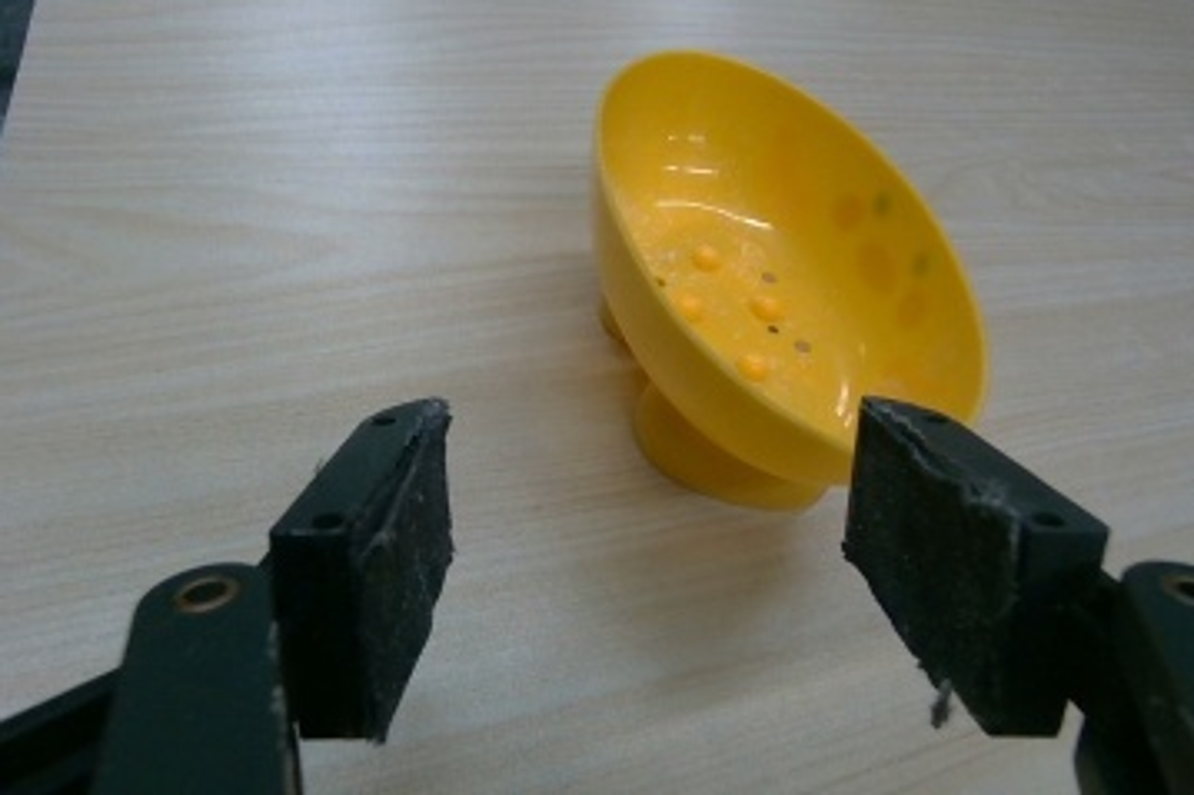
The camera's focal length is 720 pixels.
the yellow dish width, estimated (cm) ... 8.0
